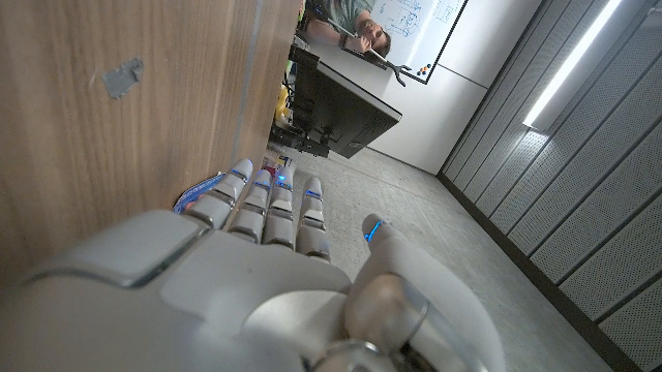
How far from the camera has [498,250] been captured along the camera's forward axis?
146.7 centimetres

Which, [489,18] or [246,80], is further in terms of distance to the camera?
[489,18]

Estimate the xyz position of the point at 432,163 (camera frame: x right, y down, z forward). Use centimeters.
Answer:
(110.1, -26.7, 237.3)

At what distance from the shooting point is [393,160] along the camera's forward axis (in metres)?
2.307

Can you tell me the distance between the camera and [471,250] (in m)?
1.309

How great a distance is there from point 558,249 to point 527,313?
484 mm

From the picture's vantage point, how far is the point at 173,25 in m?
0.156

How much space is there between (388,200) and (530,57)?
162.6cm

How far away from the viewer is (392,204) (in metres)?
1.405

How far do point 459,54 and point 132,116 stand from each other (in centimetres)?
247.7

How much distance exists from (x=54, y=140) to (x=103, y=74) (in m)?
0.038

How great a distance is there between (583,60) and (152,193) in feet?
6.982

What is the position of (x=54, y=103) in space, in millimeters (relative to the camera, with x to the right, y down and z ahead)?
(-121, -36, 102)

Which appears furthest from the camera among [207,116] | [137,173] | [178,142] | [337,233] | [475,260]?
[475,260]

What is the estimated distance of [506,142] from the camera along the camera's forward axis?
1756mm

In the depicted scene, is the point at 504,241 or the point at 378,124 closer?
the point at 378,124

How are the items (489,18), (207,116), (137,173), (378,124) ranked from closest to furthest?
(137,173) < (207,116) < (378,124) < (489,18)

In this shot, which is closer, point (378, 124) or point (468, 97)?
point (378, 124)

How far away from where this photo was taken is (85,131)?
0.120 metres

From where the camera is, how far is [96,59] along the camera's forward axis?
0.114 metres

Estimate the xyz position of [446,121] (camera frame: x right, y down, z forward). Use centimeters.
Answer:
(115.0, -62.4, 220.2)

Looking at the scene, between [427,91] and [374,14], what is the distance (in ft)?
2.503

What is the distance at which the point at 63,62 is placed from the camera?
0.101 metres
